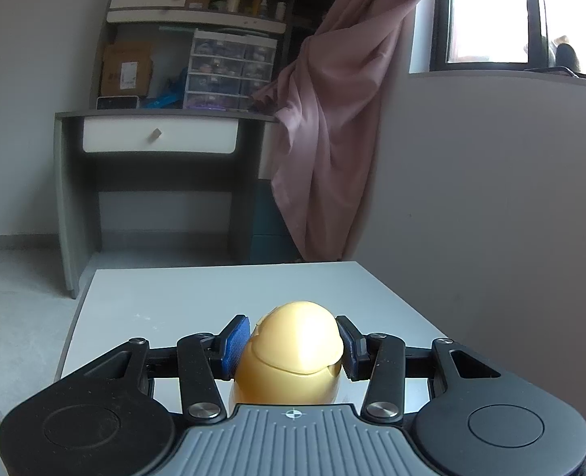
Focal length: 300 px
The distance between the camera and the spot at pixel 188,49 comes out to 169 cm.
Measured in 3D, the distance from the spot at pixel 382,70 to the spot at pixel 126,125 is 128 cm.
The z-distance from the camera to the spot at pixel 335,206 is 153 cm.
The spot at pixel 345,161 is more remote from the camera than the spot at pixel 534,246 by 79 cm.
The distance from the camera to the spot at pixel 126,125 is 121 cm.
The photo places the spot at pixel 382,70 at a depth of 125 cm.
